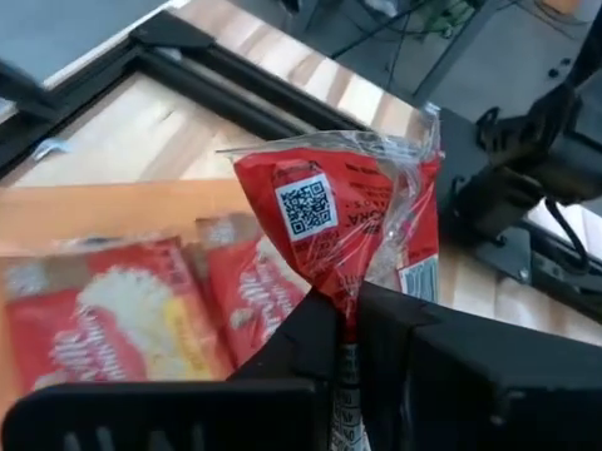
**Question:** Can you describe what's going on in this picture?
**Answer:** A black gripper is holding a crumpled red plastic packet above a wooden surface, with more red packets lying on an orange area to the left.

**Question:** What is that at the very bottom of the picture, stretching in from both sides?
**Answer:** Those are the black jaws of a gripper.

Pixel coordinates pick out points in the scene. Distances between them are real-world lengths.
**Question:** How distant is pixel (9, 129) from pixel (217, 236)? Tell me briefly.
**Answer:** Around 17.4 cm.

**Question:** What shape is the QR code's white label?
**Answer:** It is roughly a rectangle.

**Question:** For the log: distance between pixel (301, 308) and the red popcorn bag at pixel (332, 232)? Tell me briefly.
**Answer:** Roughly 2.6 cm in a straight line.

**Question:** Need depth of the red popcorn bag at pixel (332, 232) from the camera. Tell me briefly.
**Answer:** Roughly 10.4 cm from the viewpoint.

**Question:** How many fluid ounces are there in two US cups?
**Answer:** Two US cups hold 16 US fluid ounces.

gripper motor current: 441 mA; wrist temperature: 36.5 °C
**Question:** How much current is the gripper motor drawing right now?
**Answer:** The gripper motor is drawing 441 mA.

